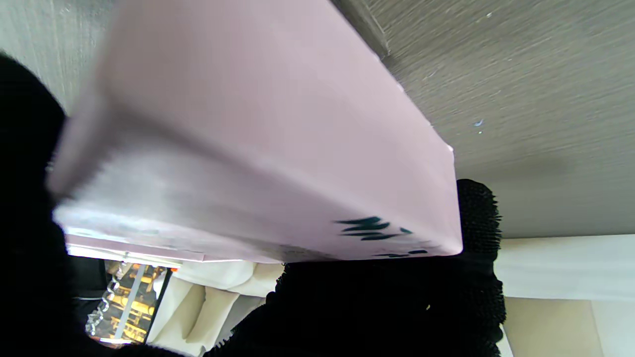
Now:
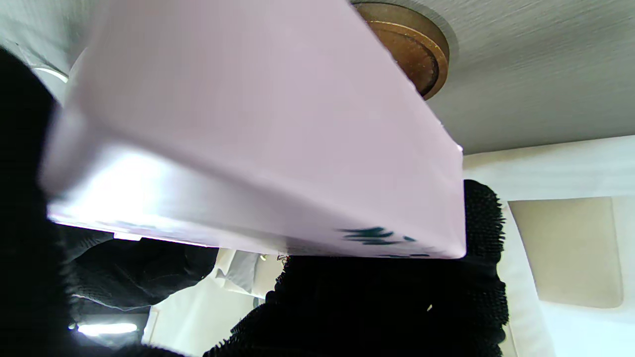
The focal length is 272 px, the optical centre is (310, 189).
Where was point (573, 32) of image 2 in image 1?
[516, 169]
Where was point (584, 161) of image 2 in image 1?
[559, 258]
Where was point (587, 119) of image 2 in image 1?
[553, 223]
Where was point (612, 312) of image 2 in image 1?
out of view
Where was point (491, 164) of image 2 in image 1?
hidden
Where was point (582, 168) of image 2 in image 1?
[557, 266]
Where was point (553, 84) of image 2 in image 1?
[512, 199]
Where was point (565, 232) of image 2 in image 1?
[550, 336]
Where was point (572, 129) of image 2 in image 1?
[541, 228]
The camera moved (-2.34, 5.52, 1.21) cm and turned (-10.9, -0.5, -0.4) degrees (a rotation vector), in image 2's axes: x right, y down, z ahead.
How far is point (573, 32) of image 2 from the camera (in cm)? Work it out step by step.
Match in image 1: (516, 169)
Lens distortion: small
Corrected for the turn = (516, 169) rotated by (10.9, 0.5, 0.4) degrees = (527, 117)
Shift in y = 117 - 32 = 85 px
Pixels from centre = 117 - 189 = -72 px
Depth = (focal length * move down - pixels from centre * move ahead) / shift = (272 * 5.52 - (-72) * 1.21) / 85 = (1501.44 - (-87.12)) / 85 = 1588.56 / 85 = 18.7 cm
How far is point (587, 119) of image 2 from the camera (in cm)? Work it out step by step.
Match in image 1: (553, 223)
Lens distortion: small
Corrected for the turn = (553, 223) rotated by (10.9, 0.5, 0.4) degrees = (556, 173)
Shift in y = 173 - 119 = 54 px
Pixels from centre = 173 - 189 = -16 px
Depth = (focal length * move down - pixels from centre * move ahead) / shift = (272 * 5.52 - (-16) * 1.21) / 54 = (1501.44 - (-19.36)) / 54 = 1520.8 / 54 = 28.2 cm
